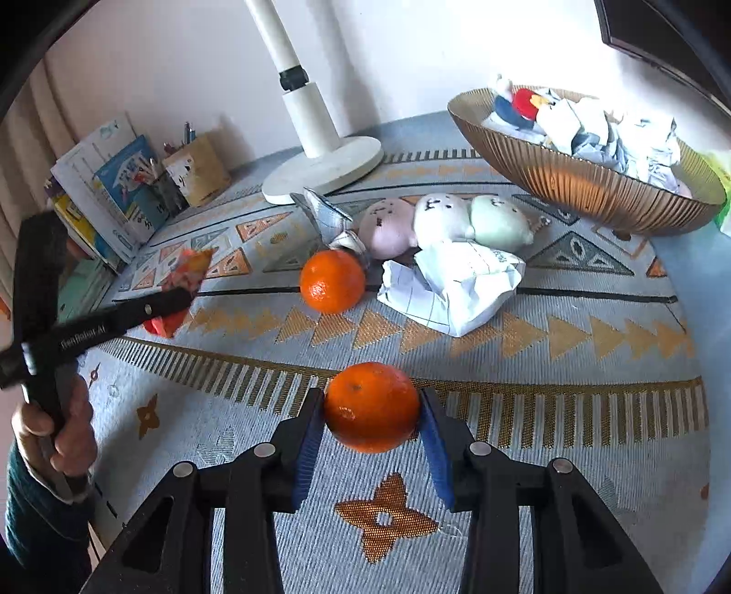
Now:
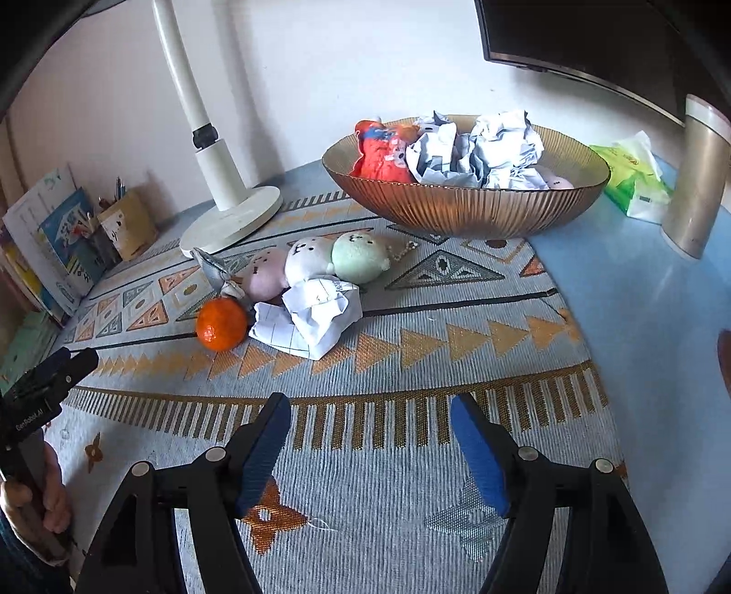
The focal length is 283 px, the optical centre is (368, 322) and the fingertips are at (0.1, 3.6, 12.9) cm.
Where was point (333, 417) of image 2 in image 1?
[479, 408]
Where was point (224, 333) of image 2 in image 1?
[338, 292]
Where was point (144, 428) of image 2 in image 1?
[218, 396]
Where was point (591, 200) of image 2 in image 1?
[712, 216]
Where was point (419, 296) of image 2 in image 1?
[560, 279]
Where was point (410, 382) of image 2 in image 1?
[559, 375]
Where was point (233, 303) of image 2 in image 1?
[351, 257]
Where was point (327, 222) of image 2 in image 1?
[443, 181]
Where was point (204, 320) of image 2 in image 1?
[313, 274]
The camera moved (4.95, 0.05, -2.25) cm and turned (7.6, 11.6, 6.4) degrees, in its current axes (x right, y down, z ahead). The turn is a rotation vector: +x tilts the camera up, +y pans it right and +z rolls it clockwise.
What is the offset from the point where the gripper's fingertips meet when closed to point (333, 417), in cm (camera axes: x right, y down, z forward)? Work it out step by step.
Same point in image 1: (479, 408)
Lens distortion: too large to triangulate
Depth by eye ≈ 14.3 cm
Right of the camera ≈ -1.8 cm
Down from the camera ≈ 5.0 cm
Offset = (right, down, depth) - fingertips = (-1.8, 5.0, 14.3) - (0.1, 3.6, 12.9) = (-1.9, 1.4, 1.4) cm
Between the fingers? maybe
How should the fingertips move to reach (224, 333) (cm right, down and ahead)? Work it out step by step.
Same point in image 1: (338, 292)
Lens distortion: too large to triangulate
Depth by eye ≈ 17.2 cm
Right of the camera ≈ -9.6 cm
Down from the camera ≈ 0.7 cm
Offset = (right, down, depth) - fingertips = (-9.6, 0.7, 17.2) - (0.1, 3.6, 12.9) = (-9.7, -2.9, 4.3) cm
Between the fingers? no
